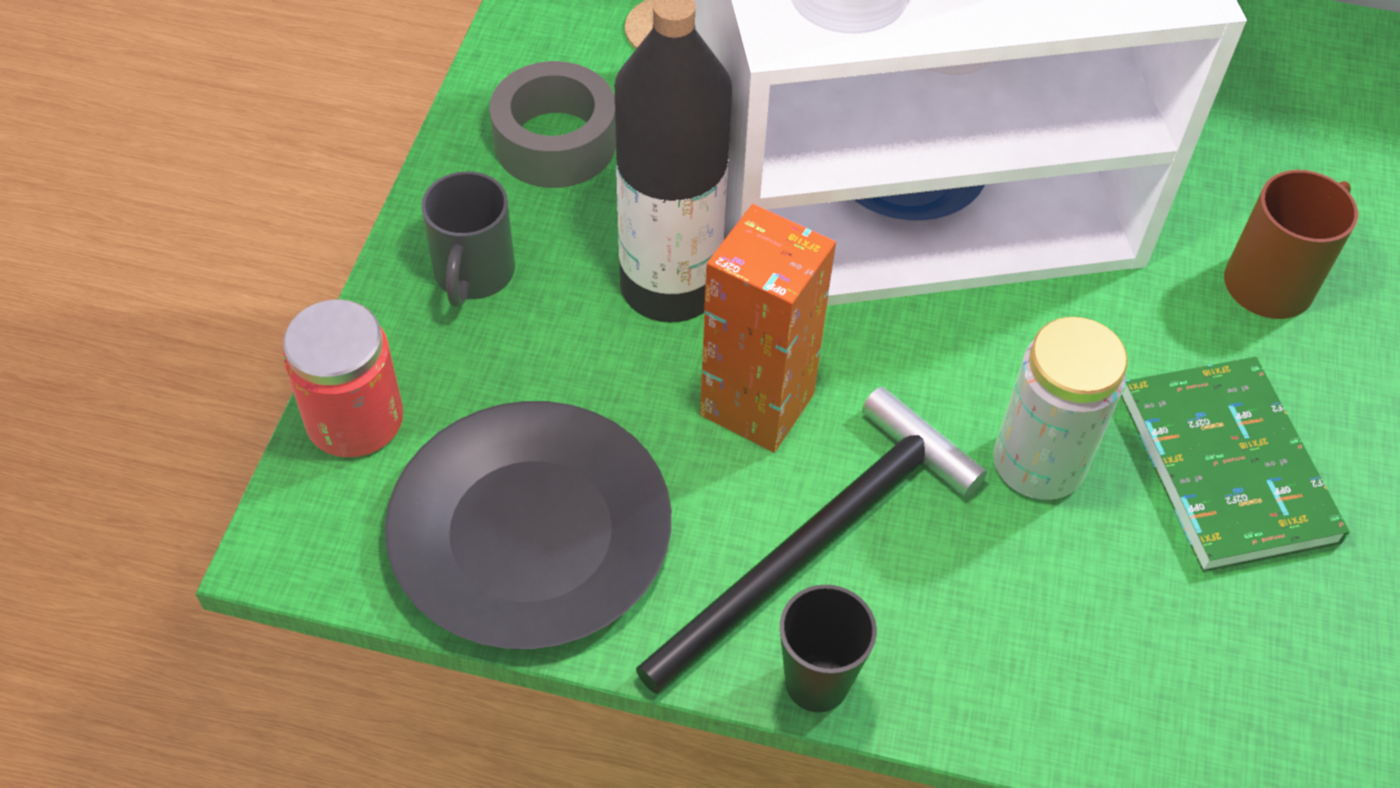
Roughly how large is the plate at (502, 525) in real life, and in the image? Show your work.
Actual size ≈ 21.8 cm
Edges: (385, 525), (671, 525)
Size in the image = 671 - 385 = 286 px
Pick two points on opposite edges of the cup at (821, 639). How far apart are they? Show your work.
Actual size ≈ 9.0 cm
Edges: (790, 696), (849, 590)
Size in the image = √((849 - 790)² + (696 - 590)²) = 121 px
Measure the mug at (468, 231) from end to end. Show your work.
Actual size ≈ 10.8 cm
Edges: (458, 172), (481, 298)
Size in the image = √((481 - 458)² + (298 - 172)²) = 128 px
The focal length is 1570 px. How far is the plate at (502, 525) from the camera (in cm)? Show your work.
Distance from the camera = focal length × actual size / size in the image = 1570 × 21.8 / 286 = 119.7 cm
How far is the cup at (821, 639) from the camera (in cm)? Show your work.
Distance from the camera = focal length × actual size / size in the image = 1570 × 9.0 / 121 = 116.8 cm
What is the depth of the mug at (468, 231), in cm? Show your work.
Distance from the camera = focal length × actual size / size in the image = 1570 × 10.8 / 128 = 132.5 cm
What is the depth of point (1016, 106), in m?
1.28
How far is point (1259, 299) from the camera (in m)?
1.34
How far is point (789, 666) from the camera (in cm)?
108.7
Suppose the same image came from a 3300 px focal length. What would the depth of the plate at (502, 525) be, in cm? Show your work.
Distance from the camera = focal length × actual size / size in the image = 3300 × 21.8 / 286 = 251.5 cm
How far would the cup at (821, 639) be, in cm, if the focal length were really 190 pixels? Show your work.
Distance from the camera = focal length × actual size / size in the image = 190 × 9.0 / 121 = 14.1 cm
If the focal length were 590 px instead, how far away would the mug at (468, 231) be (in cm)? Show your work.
Distance from the camera = focal length × actual size / size in the image = 590 × 10.8 / 128 = 49.8 cm
